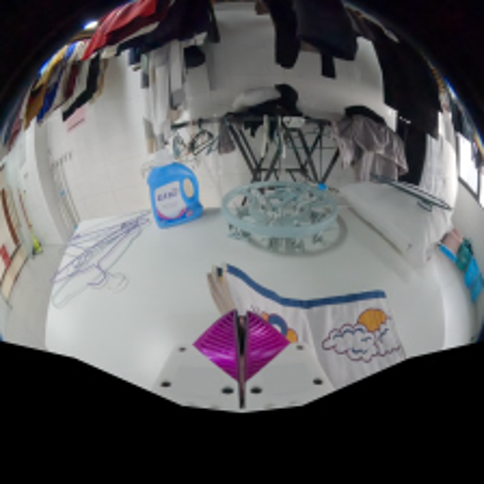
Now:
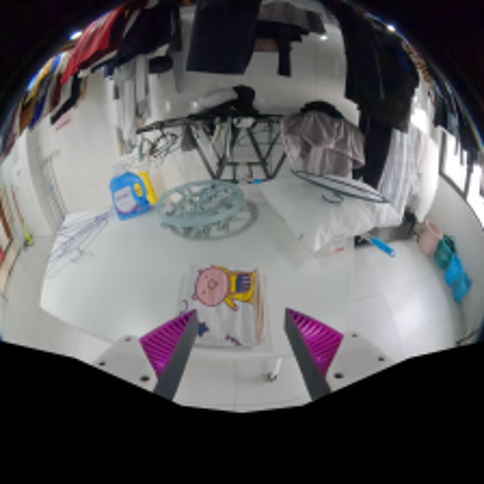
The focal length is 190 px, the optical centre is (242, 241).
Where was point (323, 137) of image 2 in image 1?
[374, 142]
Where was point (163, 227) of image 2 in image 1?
[234, 238]
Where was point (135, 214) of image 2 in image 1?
[183, 221]
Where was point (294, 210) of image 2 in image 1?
[397, 218]
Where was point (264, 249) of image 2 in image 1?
[372, 264]
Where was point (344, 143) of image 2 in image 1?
[391, 149]
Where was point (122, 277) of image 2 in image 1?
[187, 316]
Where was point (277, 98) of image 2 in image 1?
[314, 101]
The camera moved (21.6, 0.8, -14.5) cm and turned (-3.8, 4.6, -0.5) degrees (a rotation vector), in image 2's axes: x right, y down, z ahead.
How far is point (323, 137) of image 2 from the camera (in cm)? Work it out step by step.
In image 1: (374, 142)
Lens distortion: too large to triangulate
Estimated depth ≈ 92.4 cm
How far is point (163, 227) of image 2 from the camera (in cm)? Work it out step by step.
In image 1: (234, 238)
Lens distortion: too large to triangulate
Estimated depth ≈ 62.5 cm
